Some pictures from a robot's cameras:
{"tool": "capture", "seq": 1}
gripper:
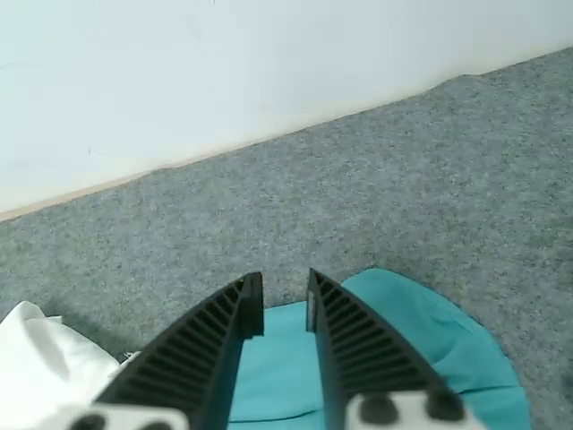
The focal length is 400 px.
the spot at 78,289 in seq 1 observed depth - 43.5 cm
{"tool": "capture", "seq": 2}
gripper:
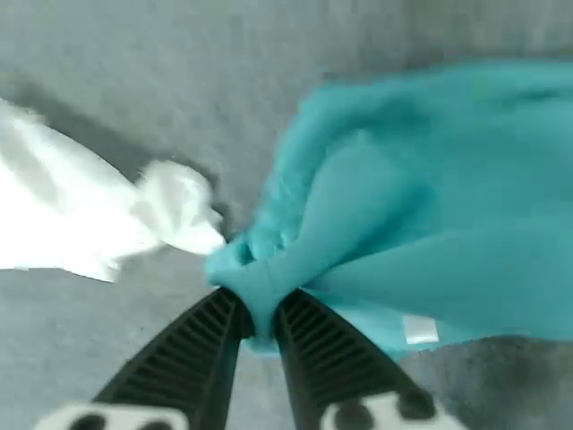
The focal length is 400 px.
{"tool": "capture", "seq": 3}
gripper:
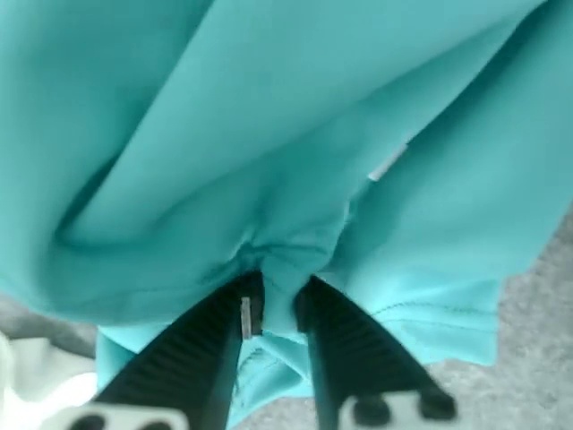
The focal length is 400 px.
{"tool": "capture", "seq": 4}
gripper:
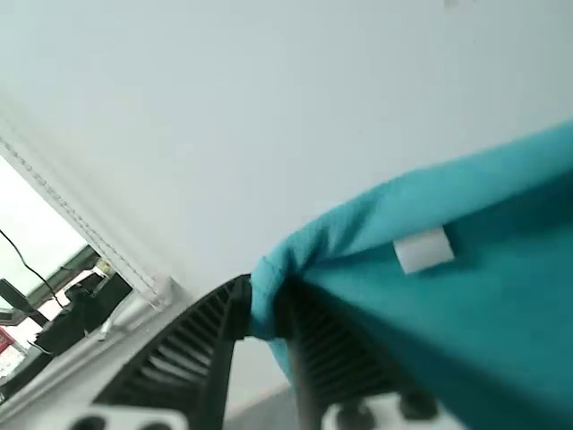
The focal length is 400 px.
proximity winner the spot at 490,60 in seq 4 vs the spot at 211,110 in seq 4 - the spot at 490,60 in seq 4
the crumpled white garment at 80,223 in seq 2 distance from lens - 25.0 cm
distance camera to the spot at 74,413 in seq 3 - 7.2 cm
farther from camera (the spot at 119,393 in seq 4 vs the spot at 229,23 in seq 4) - the spot at 229,23 in seq 4
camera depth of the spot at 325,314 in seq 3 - 11.0 cm
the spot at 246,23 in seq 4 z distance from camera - 46.9 cm
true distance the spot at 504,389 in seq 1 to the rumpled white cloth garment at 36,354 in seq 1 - 39.7 cm
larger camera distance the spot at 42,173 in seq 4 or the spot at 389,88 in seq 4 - the spot at 42,173 in seq 4
